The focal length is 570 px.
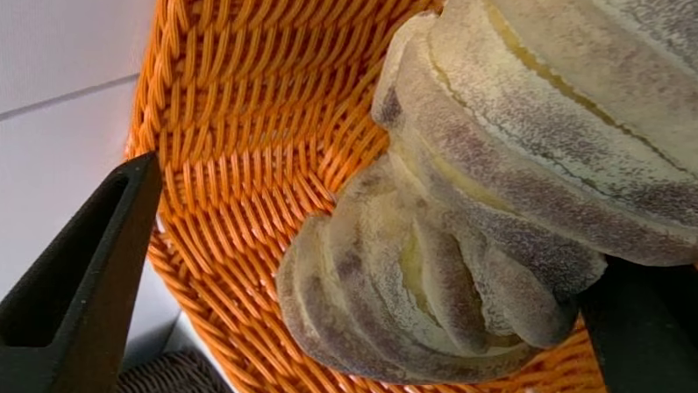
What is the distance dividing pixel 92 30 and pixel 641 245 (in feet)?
0.526

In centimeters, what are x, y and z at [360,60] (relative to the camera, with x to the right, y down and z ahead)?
(0.4, -5.4, 22.7)

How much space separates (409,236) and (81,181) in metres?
0.187

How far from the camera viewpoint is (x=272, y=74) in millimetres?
209

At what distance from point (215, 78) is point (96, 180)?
78 mm

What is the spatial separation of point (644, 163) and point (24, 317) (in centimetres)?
8.3

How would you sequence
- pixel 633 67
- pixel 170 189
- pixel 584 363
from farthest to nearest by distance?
pixel 170 189 → pixel 584 363 → pixel 633 67

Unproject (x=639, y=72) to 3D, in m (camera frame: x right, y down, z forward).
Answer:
(0.031, -0.013, 0.064)

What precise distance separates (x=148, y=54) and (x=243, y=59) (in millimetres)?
32

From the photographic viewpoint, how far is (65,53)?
6.60 inches

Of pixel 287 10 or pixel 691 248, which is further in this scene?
pixel 287 10

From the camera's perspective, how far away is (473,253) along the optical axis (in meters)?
0.080

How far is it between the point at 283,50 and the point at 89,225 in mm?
123

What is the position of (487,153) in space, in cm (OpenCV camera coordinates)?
(1.6, -0.5, 6.8)

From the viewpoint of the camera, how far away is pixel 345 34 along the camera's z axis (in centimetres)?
20.9

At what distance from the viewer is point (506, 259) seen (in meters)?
0.077

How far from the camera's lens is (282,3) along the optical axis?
7.19 inches

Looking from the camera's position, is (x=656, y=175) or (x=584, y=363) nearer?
(x=656, y=175)

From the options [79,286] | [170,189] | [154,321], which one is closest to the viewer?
[79,286]

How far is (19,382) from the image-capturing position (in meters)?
0.066

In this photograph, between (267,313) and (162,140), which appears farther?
(267,313)

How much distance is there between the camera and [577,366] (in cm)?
19.0

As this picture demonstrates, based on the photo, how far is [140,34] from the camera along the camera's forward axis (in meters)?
0.184
